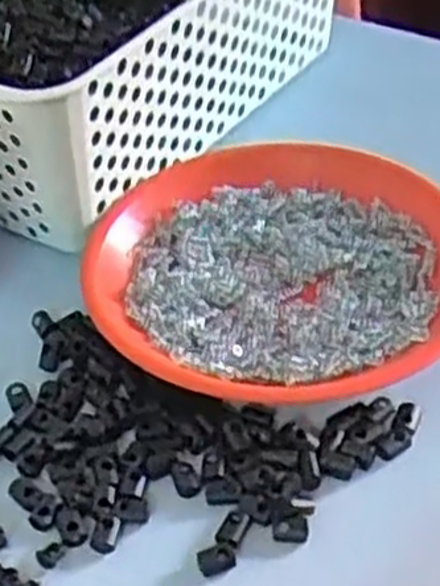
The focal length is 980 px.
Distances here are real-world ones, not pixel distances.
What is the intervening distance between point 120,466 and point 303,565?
0.09m

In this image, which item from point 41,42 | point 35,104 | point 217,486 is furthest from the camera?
point 41,42

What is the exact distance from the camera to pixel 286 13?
0.61 m

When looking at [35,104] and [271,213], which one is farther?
[271,213]

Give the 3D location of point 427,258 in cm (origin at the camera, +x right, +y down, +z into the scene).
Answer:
(10.5, -1.7, 51.1)

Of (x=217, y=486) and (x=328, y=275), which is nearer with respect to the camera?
(x=217, y=486)

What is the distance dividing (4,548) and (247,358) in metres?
0.14

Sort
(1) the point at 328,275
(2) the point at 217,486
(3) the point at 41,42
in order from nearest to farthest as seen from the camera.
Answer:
(2) the point at 217,486 → (1) the point at 328,275 → (3) the point at 41,42

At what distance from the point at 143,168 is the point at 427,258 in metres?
0.16

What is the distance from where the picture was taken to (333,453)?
427 mm

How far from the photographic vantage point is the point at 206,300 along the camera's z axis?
19.60 inches

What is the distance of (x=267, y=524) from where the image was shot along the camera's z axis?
406 millimetres

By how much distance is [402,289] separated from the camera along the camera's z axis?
0.50 m

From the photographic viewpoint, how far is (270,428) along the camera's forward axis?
0.44 metres

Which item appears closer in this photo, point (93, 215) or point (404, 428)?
point (404, 428)

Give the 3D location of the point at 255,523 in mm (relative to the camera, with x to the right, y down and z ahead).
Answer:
(15, 95, 404)

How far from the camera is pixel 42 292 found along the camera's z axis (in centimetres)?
51.8

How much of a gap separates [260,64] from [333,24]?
0.09m

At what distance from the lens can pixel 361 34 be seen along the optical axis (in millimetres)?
704

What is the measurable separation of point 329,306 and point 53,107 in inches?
6.53

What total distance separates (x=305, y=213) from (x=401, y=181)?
5.4 centimetres

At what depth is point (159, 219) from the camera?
1.781 feet

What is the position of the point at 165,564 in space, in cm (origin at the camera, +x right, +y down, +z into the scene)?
(-2.2, 11.0, 39.4)
